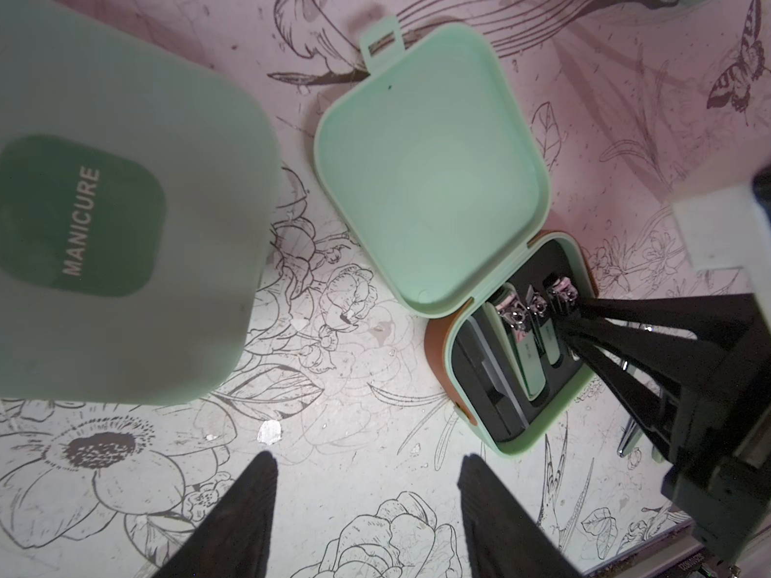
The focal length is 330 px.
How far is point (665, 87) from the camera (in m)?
0.223
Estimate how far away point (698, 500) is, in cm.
12.5
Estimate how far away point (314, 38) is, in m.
0.136
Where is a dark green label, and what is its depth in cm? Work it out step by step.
Pixel: (76, 214)
Edge pixels: (63, 288), (88, 147)
Size in the image = sqrt((88 - 63)^2 + (288 - 147)^2) = 143 px
Actual size: about 4.0 cm
Depth = focal length * actual size / size in the image = 330 * 4.0 / 143 = 9.2 cm
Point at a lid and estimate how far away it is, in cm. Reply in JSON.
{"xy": [433, 177], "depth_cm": 16.8}
